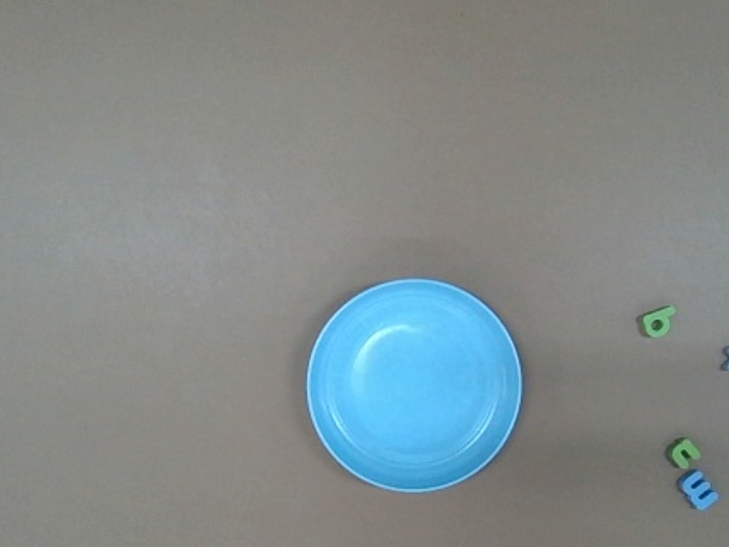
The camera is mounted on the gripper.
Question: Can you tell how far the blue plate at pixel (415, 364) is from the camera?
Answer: 63.4 centimetres.

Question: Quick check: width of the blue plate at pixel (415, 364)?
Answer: 19.9 centimetres.

